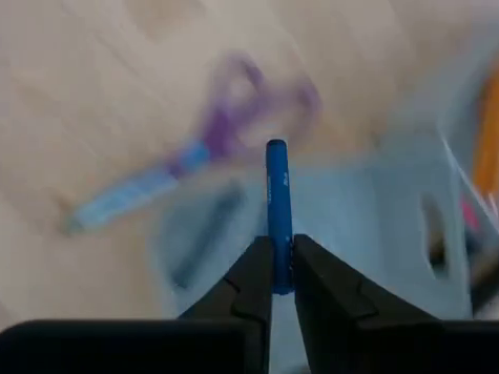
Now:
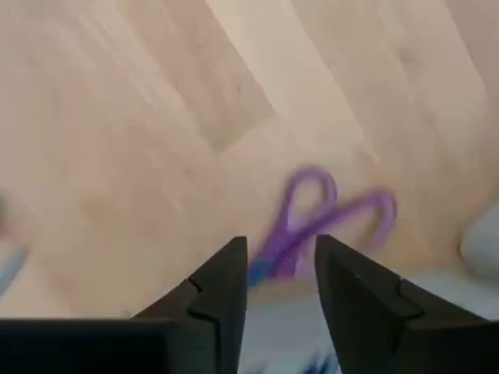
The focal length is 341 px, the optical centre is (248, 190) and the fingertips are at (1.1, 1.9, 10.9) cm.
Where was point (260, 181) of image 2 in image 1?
[189, 67]
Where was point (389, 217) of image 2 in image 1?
[313, 108]
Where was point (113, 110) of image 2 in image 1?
out of view
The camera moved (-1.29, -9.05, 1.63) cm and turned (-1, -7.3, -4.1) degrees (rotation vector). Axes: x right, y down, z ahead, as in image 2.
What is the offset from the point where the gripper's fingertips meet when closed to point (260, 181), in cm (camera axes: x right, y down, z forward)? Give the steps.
Match in image 1: (189, 67)
Lens distortion: small
With the camera's turn undone = (189, 67) rotated by (1, 7.3, 4.1) degrees = (242, 59)
Parallax in y = 59 - 181 = -122 px
Pixels from centre = 59 - 190 = -131 px
Depth = (focal length · move down - pixels from centre · move ahead) / parallax = (341 · (-9.05) - (-131) · 1.63) / (-122) = (-3086.05 - (-213.53)) / (-122) = -2872.52 / (-122) = 23.5 cm
Right of the camera = (x - centre x) · depth / focal length = (260 - 248) · 23.5 / 341 = 0.8 cm
Down from the camera = (y - centre y) · depth / focal length = (181 - 190) · 23.5 / 341 = -0.6 cm
From the fingertips = (right, down, depth) - fingertips = (0.8, -0.6, 23.5) - (1.1, 1.9, 10.9) = (-0.3, -2.5, 12.6) cm
Is that point where the fingertips would close? no
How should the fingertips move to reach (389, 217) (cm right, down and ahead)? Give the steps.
Match in image 1: (313, 108)
Lens distortion: small
With the camera's turn undone = (313, 108) rotated by (1, 7.3, 4.1) degrees = (366, 105)
Parallax in y = 105 - 217 = -112 px
Pixels from centre = 105 - 190 = -85 px
Depth = (focal length · move down - pixels from centre · move ahead) / parallax = (341 · (-9.05) - (-85) · 1.63) / (-112) = (-3086.05 - (-138.55)) / (-112) = -2947.5 / (-112) = 26.3 cm
Right of the camera = (x - centre x) · depth / focal length = (389 - 248) · 26.3 / 341 = 10.9 cm
Down from the camera = (y - centre y) · depth / focal length = (217 - 190) · 26.3 / 341 = 2.1 cm
From the fingertips = (right, down, depth) - fingertips = (10.9, 2.1, 26.3) - (1.1, 1.9, 10.9) = (9.8, 0.2, 15.4) cm
Is that point where the fingertips would close? no
